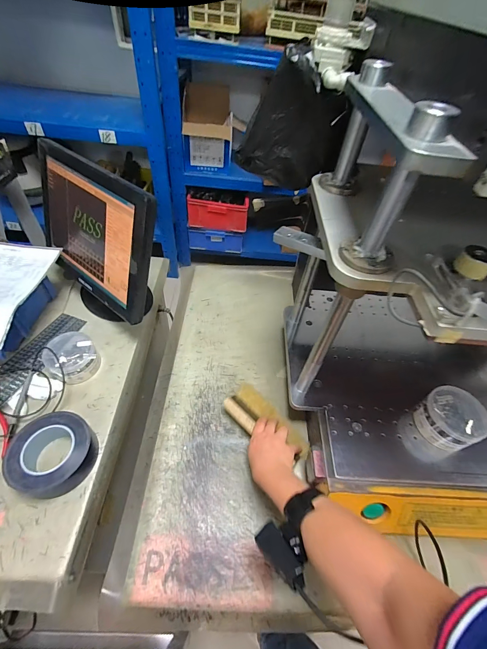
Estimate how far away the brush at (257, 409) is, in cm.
60.3
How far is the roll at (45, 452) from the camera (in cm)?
52.8
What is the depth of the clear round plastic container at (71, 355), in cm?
64.1
